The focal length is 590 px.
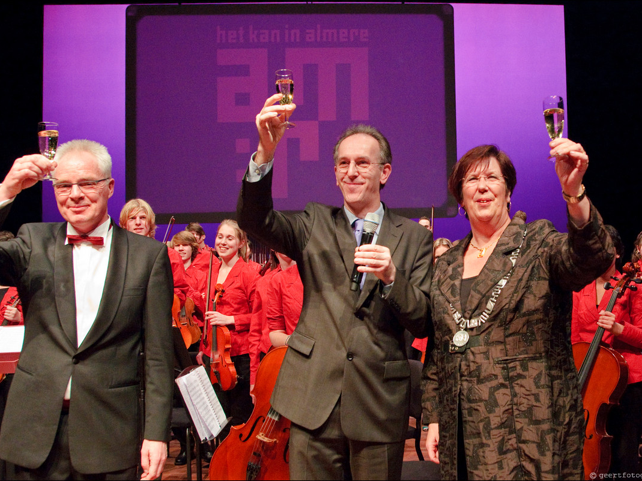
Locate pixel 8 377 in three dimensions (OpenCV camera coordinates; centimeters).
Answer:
(-194, 85, 367)

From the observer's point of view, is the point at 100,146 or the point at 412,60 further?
the point at 412,60

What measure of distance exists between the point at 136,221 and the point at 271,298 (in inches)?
45.7

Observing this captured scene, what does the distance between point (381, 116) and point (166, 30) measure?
2472 mm

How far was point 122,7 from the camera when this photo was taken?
6.41m

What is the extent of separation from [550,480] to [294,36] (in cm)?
558

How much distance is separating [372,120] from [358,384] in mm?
4911

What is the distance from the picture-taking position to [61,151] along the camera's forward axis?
1854 mm

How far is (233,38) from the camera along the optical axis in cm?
632

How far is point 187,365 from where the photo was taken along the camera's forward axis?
383cm

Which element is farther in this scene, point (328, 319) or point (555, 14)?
point (555, 14)

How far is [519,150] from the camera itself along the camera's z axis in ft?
21.5

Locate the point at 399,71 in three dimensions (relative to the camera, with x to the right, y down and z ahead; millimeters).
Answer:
(849, -1843, 6377)

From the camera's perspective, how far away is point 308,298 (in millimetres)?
1956

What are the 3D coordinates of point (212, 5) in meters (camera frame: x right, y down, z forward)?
(-1.16, -2.50, 6.28)

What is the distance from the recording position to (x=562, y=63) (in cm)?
663

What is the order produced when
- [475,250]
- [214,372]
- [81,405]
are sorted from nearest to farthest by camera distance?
[81,405], [475,250], [214,372]

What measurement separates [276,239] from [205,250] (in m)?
3.50

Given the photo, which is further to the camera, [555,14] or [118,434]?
[555,14]

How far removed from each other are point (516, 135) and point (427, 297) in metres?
5.09

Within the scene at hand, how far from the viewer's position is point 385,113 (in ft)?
20.9

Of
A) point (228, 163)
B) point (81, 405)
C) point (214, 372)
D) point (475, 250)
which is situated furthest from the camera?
point (228, 163)

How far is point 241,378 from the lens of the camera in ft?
13.9
